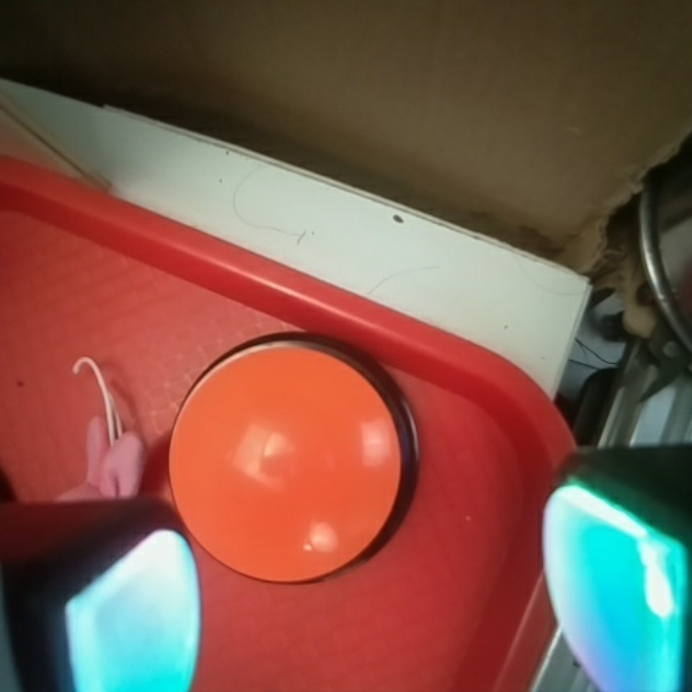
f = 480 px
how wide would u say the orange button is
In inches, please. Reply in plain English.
2.9 inches
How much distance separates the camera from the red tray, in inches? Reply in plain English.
The camera is 7.4 inches from the red tray.
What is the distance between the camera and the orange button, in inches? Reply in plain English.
5.8 inches, roughly.
